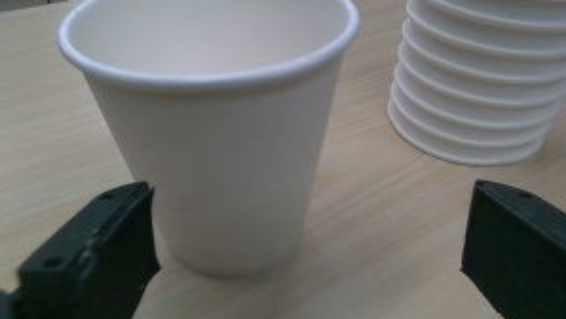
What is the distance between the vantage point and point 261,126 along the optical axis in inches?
4.36

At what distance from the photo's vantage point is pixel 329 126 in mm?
248

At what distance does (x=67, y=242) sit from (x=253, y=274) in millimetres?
105

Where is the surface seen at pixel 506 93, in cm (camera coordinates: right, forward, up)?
(10.3, 19.4, 3.0)

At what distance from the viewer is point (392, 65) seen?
0.311m

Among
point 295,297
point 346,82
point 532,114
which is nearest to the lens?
point 295,297

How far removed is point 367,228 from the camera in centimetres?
18.5

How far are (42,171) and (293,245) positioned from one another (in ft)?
0.454

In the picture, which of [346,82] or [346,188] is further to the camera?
[346,82]

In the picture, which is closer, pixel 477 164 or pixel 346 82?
pixel 477 164

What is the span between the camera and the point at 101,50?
0.452ft

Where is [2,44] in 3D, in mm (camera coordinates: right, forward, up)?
(-226, 327, 93)

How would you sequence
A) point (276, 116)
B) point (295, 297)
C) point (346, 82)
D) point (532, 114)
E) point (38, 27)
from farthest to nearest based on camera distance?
point (38, 27) > point (346, 82) > point (532, 114) > point (295, 297) > point (276, 116)

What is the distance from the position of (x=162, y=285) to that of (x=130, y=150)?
0.213 ft

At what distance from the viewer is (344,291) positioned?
0.159m

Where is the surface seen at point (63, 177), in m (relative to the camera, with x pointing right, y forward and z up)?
(-0.113, 0.208, -0.009)

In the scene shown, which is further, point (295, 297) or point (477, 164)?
point (477, 164)

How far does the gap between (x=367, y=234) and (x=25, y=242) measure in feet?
0.493

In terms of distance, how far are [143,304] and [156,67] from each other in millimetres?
91

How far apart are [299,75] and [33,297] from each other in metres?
0.075

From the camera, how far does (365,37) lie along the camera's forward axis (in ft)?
1.157

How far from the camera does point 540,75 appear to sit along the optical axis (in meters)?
0.190

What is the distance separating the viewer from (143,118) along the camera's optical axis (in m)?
0.108
